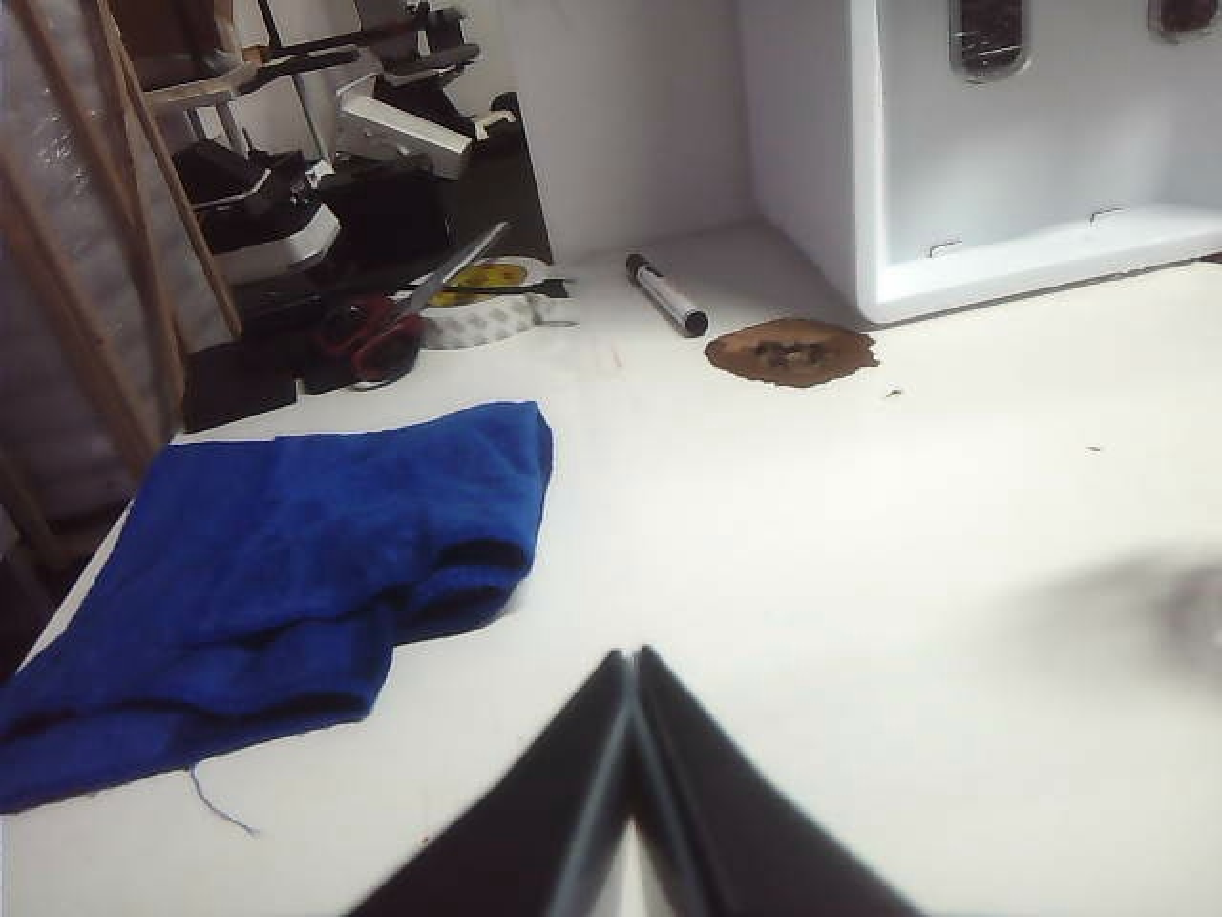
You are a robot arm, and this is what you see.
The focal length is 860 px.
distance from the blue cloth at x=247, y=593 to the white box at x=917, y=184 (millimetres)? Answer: about 432 mm
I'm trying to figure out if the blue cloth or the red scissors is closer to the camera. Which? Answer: the blue cloth
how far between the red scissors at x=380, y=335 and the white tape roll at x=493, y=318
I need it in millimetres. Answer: about 79 mm
